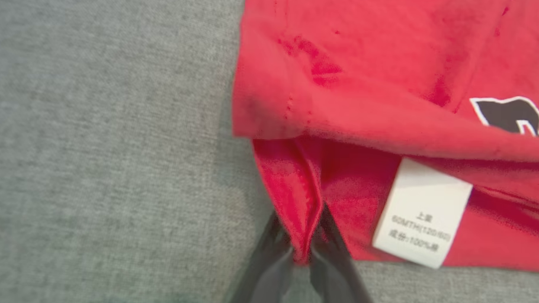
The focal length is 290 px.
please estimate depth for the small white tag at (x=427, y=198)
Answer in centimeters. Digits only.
10
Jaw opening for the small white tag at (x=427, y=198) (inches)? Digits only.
1
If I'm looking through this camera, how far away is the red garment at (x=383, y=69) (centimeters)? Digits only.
13
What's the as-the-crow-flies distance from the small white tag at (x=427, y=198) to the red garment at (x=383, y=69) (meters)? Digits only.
0.07
